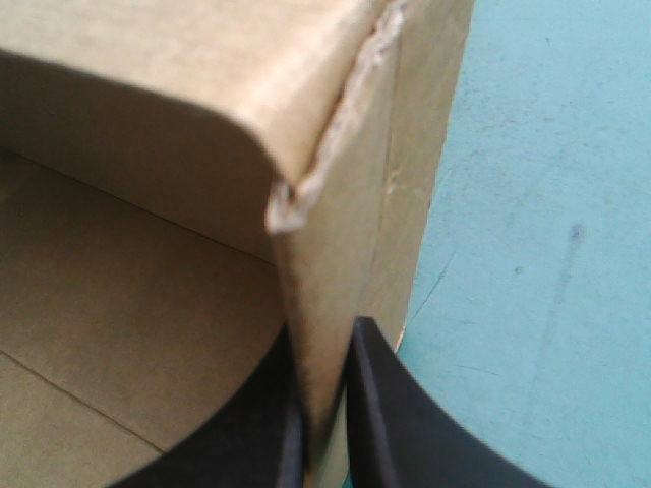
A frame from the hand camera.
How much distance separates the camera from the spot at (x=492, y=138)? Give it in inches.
11 in.
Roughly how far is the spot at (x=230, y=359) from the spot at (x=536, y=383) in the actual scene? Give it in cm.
14 cm.
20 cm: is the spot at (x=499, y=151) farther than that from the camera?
Yes.
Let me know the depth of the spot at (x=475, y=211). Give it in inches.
11 in.
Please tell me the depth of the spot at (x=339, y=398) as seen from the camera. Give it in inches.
4 in.
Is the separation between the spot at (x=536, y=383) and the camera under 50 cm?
Yes.
